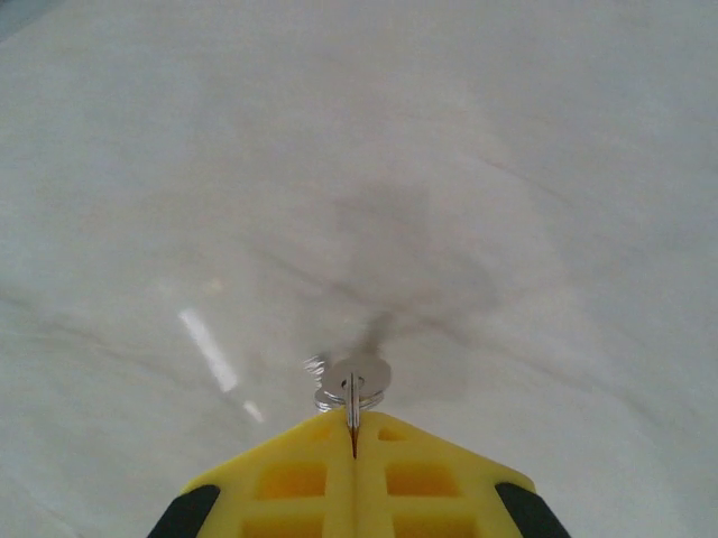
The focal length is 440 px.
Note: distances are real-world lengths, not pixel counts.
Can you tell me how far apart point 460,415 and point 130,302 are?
108mm

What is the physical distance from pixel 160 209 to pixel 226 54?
50 millimetres

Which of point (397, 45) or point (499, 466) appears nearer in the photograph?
point (499, 466)

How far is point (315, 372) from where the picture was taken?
13.6 centimetres

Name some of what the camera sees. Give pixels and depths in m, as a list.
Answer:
- key (352, 387): 0.122 m

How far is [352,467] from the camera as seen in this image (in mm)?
67

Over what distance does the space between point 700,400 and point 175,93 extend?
0.593 ft

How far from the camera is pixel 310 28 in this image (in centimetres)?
12.5

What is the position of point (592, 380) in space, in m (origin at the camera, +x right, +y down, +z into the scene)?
(0.072, 0.033, 0.131)

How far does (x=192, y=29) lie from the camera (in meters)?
0.13

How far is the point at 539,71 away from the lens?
122mm

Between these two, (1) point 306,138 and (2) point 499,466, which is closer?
(2) point 499,466

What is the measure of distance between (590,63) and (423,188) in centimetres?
5.7

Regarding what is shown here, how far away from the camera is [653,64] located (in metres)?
0.12

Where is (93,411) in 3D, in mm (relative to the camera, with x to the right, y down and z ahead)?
(-85, 46, 143)

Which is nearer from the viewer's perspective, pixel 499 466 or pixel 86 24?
pixel 499 466

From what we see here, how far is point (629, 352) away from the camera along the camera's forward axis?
0.13 m

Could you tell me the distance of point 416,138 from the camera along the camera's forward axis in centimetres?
12.7
